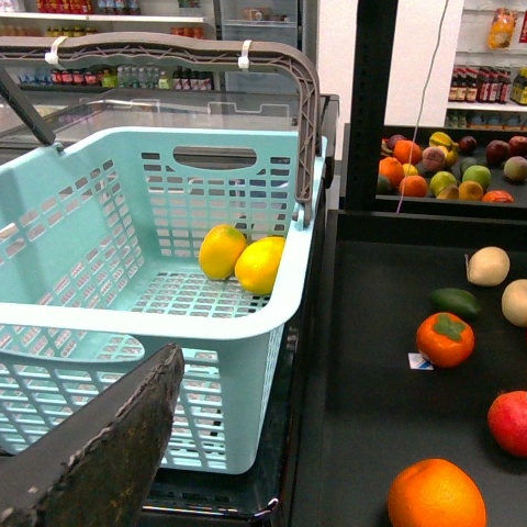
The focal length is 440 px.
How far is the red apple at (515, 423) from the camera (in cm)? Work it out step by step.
True size ≈ 7.7 cm
Edge pixels: (507, 392), (525, 457)
Size in the image = √((525 - 507)² + (457 - 392)²) = 67 px
Depth = focal length × true size / size in the image = 440 × 7.7 / 67 = 50.6 cm
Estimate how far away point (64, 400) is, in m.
0.293
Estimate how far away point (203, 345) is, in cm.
23.6
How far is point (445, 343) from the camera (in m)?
0.647
